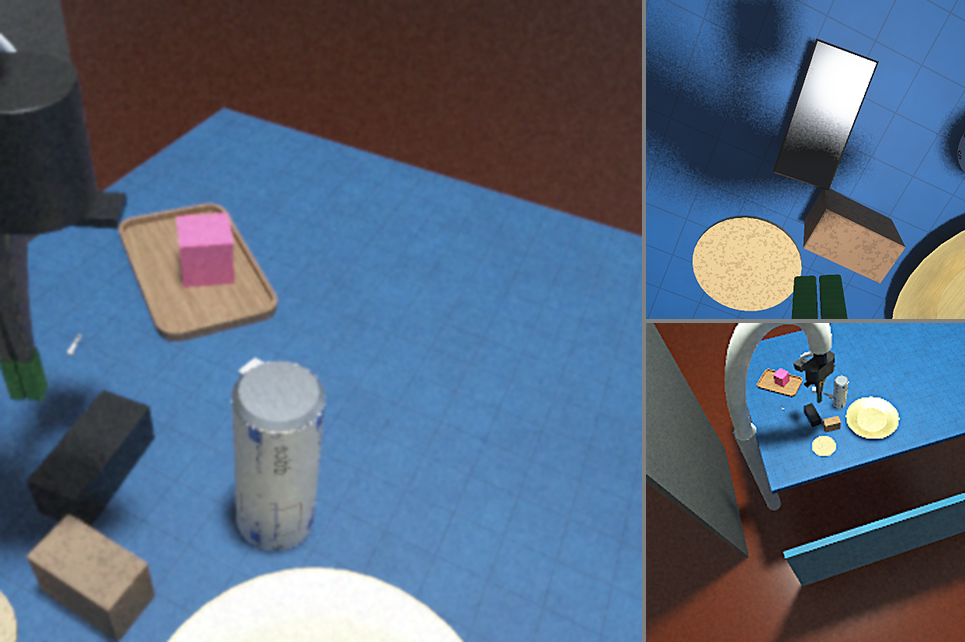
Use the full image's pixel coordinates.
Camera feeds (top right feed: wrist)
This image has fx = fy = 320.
- How far apart are the coaster near 747,263 and point 741,260 in real space, point to point in centimeters? Reply in plain English.
- The estimated distance from point 741,260 to the coaster near 747,263 is 0.5cm.
- Tell me the distance from the camera to the box near 852,235. Report lengths in centimeters. Reply in plain English.
- Judging by eye, the box near 852,235 is 21.6cm from the camera.
- Depth estimate for the coaster near 747,263, please. Report lengths in centimeters. Reply in plain English.
- The estimated depth of the coaster near 747,263 from the camera is 26.9cm.
- Distance from the box near 852,235 to the block near 825,114 in centimeters? Reply in plain English.
- Between the block near 825,114 and the box near 852,235, the distance is 8.4cm.
- Please verify whether the lens is less than 10cm from point 865,266.
- No
- Estimate how far from the lens point 776,139 is. Report lengths in centimeters. Reply in plain English.
- The range from the camera to point 776,139 is 24.3cm.
- Compared with point 762,213, is the block near 825,114 farther from the camera?
- No
- need distance point 762,213 to point 803,6
Report lengths in centimeters. Reply in plain English.
- The distance of point 762,213 from point 803,6 is about 15.6cm.
